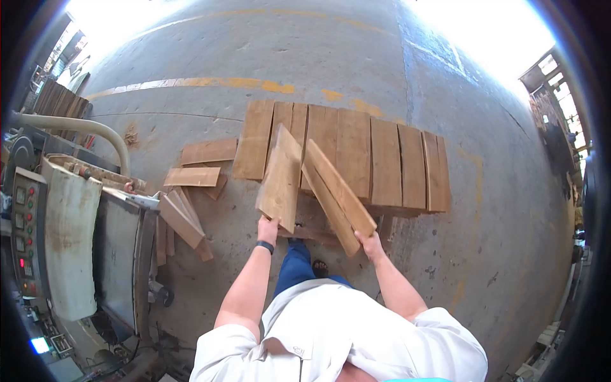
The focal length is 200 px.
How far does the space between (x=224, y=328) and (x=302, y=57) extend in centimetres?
225.4

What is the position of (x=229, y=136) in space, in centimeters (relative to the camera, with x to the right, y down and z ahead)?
(-59.6, -54.5, 151.9)

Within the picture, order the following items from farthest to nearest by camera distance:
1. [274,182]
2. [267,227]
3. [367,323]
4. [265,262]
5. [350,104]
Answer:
[350,104] → [274,182] → [267,227] → [265,262] → [367,323]

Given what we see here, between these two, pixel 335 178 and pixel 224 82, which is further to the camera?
pixel 224 82

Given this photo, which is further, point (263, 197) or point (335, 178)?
point (335, 178)

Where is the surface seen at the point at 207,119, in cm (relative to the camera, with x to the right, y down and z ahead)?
(-85.7, -75.5, 156.0)

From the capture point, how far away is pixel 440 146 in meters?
1.066

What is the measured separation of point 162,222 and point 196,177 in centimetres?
46.1

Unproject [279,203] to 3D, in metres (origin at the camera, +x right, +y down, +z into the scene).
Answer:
(-0.071, 0.009, 0.678)

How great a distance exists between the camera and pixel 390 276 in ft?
1.648

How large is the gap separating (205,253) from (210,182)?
564mm

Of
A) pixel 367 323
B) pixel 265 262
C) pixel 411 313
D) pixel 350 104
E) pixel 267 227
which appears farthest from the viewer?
pixel 350 104

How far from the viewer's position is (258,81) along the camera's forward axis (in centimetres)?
162.9

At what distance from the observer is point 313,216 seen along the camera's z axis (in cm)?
143.9

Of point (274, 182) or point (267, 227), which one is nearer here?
point (267, 227)

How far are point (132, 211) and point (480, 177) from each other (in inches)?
124.57

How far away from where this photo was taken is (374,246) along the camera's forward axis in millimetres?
594

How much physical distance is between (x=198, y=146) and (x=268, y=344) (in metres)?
1.646

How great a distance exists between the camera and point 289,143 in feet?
2.976

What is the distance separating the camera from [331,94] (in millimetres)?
1624

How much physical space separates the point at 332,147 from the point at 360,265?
3.087ft

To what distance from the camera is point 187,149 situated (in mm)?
1486

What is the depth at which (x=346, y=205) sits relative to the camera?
2.296 ft
